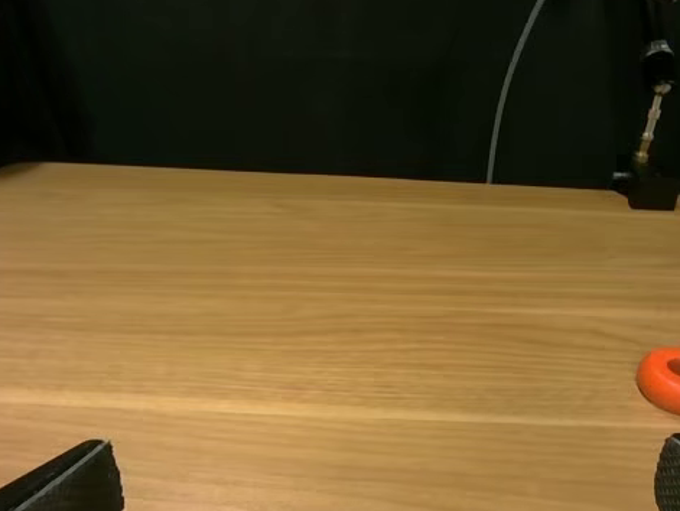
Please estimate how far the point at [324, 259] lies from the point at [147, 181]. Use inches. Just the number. 10
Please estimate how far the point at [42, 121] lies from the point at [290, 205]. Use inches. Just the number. 14
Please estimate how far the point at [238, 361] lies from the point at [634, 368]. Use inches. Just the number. 10
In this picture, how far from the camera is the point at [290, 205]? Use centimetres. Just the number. 55
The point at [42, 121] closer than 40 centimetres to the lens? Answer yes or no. No
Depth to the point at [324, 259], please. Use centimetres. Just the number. 46
